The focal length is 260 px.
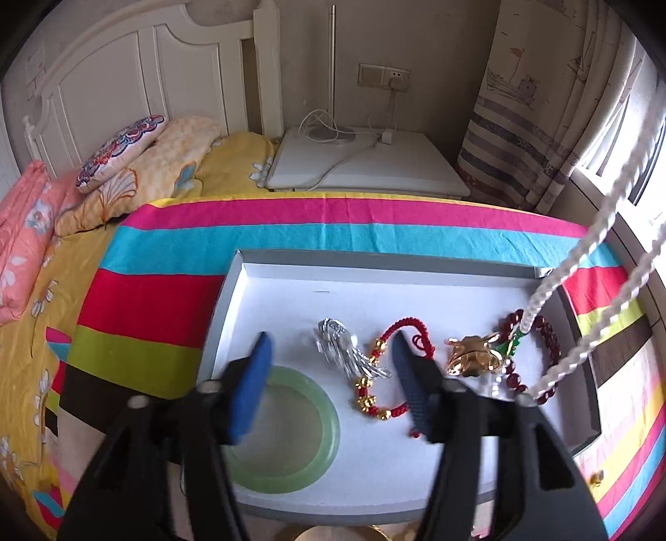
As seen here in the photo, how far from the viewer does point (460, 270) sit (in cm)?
18.9

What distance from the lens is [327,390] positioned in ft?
0.486

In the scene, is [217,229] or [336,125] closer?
[217,229]

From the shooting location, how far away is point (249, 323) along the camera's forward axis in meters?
0.175

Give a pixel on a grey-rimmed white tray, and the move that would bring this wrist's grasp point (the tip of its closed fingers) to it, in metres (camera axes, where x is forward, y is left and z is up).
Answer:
(227,300), offset (0.034, 0.071, 0.017)

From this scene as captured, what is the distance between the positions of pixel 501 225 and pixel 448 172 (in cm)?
45.5

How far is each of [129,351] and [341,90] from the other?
0.917 metres

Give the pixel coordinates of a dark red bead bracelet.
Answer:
(550, 333)

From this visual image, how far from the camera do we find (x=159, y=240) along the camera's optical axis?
0.757ft

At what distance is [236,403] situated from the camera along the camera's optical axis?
0.070m

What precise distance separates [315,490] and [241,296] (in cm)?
14.4

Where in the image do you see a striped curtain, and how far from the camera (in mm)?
[520,137], 491 mm

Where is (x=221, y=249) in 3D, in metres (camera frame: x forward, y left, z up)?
(0.226, 0.104, 0.023)

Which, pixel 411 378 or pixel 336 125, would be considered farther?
pixel 336 125

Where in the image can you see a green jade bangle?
(321, 433)

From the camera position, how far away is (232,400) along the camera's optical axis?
0.070 meters

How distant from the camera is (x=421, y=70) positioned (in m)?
0.646

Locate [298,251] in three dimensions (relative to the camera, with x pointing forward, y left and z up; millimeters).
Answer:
(184, 24, 16)

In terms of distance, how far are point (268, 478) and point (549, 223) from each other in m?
0.452

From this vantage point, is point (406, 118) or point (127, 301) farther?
point (406, 118)

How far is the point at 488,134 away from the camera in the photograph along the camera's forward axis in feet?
1.766

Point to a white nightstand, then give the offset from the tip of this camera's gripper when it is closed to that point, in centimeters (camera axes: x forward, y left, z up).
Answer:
(366, 162), offset (50.3, -9.3, 33.0)

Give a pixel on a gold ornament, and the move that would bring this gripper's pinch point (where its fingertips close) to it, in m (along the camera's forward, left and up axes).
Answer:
(473,354), offset (0.024, -0.099, -0.021)
